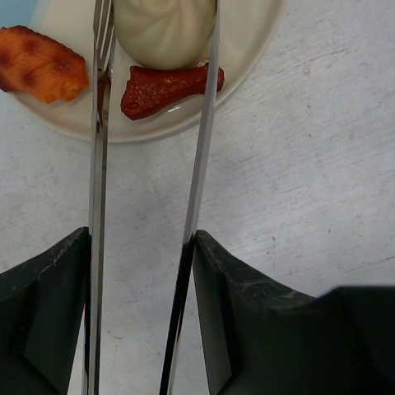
<question>Sideways adjustment for the plate at (246, 41)?</question>
<answer>From here, 6.0 cm to the right.</answer>
<question>how much left or right till im lined up with the white dumpling at (164, 29)</question>
<answer>Something like 1.0 cm to the right.</answer>
<question>Checking: how far is the white dumpling at (164, 29) from my camera right now?</question>
<answer>The camera is 16.8 cm from the white dumpling at (164, 29).</answer>
